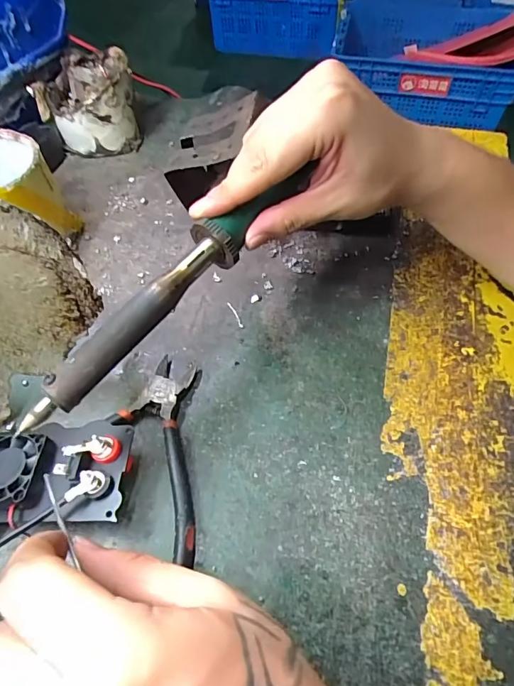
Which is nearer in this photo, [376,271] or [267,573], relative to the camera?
[267,573]

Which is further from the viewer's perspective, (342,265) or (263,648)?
(342,265)

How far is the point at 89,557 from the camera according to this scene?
0.179 metres

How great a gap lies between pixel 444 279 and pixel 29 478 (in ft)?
1.005

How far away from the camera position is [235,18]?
186.1cm

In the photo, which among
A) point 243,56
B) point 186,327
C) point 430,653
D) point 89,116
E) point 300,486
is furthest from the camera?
point 243,56

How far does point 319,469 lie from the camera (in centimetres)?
26.7

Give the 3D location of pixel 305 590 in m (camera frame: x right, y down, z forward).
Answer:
(0.025, 0.128, 0.232)

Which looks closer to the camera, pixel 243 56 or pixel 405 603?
pixel 405 603

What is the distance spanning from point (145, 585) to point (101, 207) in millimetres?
323

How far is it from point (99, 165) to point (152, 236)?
0.117 meters

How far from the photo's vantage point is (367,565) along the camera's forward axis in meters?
0.238

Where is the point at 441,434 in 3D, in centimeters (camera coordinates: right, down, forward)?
(11.3, 5.6, 27.5)

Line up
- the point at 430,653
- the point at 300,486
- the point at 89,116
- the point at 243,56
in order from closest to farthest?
the point at 430,653 < the point at 300,486 < the point at 89,116 < the point at 243,56

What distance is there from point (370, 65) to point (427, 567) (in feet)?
4.899

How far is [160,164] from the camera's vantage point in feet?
1.400

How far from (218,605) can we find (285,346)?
17.9 centimetres

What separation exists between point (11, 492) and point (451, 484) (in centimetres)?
24.2

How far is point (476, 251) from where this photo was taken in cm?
31.6

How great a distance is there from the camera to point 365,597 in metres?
0.230

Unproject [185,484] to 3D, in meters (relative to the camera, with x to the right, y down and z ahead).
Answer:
(-0.040, 0.080, 0.254)

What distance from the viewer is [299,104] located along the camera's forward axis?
24.4 centimetres

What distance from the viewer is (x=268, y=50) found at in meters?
1.967
